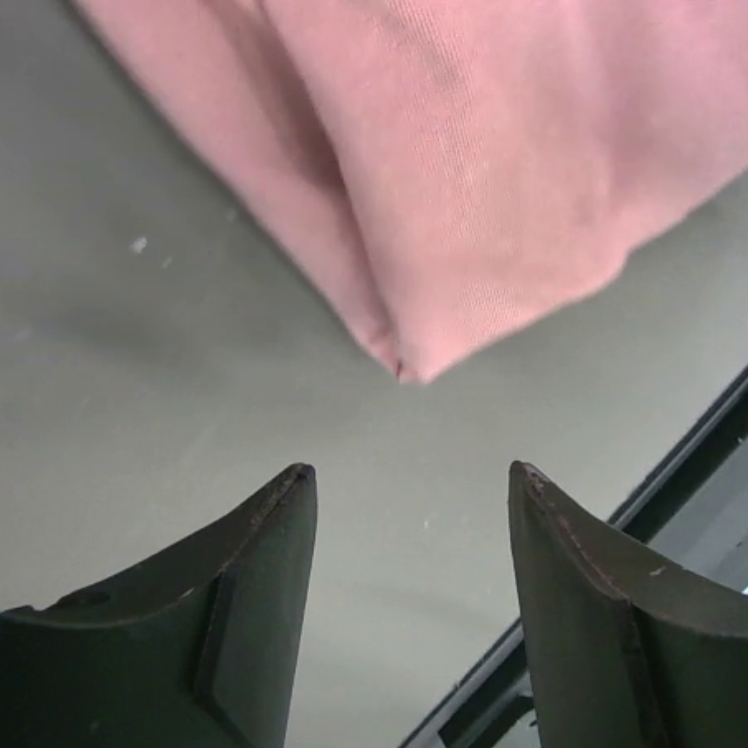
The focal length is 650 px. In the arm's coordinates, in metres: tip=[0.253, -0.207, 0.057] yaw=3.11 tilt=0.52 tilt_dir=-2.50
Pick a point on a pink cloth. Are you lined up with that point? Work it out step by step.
Pink cloth: at (461, 164)
Going straight down, the gripper lands at: (345, 385)
Offset right in the image ≈ 0.018 m
Offset up in the image ≈ 0.067 m
Image right, in the arm's axes = (cos(yaw), sin(yaw)) = (cos(3.11), sin(3.11)) = (-1.000, 0.032)
Image up, in the arm's axes = (-sin(yaw), cos(yaw)) = (-0.032, -1.000)
Move = offset right × image right + offset up × image up = 0.018 × (-1.000, 0.032) + 0.067 × (-0.032, -1.000) = (-0.020, -0.066) m
Goal = tip + move = (0.253, -0.207) + (-0.020, -0.066) = (0.233, -0.273) m
Distance to move = √((-0.020)² + (-0.066)²) = 0.069 m
Lined up (within 0.02 m)? 0.069 ≥ 0.02, so no
